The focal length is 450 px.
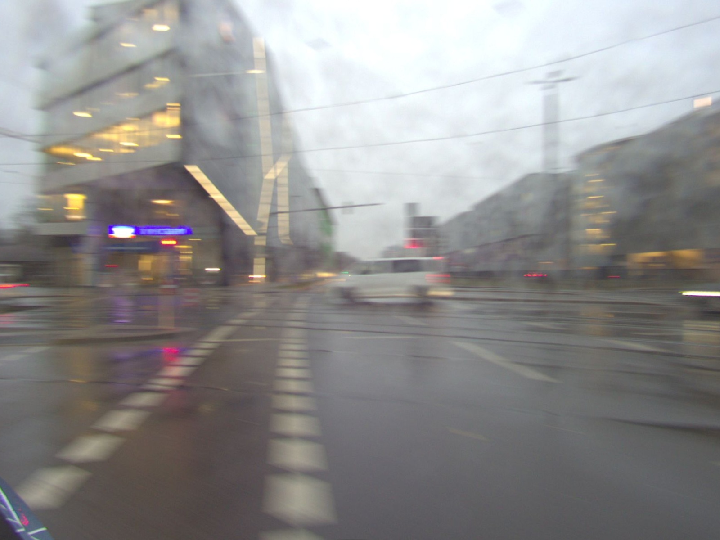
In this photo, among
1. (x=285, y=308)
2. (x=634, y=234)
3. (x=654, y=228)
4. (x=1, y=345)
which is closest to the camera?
(x=1, y=345)

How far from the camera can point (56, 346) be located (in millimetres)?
8952

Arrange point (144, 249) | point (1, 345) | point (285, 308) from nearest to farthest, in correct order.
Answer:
point (1, 345) < point (285, 308) < point (144, 249)

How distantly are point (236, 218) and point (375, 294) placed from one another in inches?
935

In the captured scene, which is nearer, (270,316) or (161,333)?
(161,333)

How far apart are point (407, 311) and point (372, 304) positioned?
1.55m

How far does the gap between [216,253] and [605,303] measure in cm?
3498

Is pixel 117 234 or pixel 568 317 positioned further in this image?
pixel 117 234

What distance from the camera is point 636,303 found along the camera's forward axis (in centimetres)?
1828

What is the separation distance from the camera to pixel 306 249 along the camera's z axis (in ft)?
160

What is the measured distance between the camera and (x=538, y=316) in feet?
45.9

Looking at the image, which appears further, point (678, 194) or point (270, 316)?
point (678, 194)

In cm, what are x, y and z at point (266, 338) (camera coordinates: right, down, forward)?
(-199, 141, 950)

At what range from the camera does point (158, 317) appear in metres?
14.6

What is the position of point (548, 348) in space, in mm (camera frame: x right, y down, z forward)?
(3358, 1373, 8046)

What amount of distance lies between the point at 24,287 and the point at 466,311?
20274mm

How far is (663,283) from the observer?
37718 mm

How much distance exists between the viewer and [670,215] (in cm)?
6748

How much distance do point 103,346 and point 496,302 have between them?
1536 centimetres

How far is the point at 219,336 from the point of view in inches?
385

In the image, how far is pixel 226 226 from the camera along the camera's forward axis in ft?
119

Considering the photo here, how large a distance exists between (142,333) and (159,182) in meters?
28.4

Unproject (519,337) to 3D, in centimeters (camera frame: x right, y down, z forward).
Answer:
(320, 133, 909)
